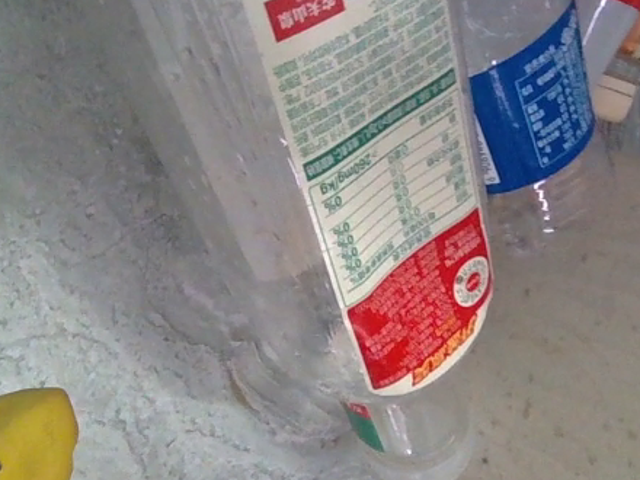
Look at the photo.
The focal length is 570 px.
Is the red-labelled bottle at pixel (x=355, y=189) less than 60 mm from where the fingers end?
Yes.
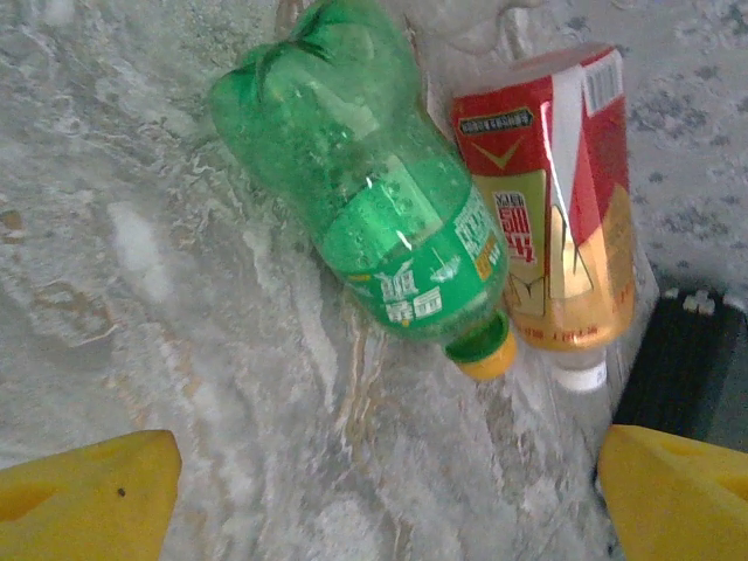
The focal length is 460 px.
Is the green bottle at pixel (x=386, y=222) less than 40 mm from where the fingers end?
No.
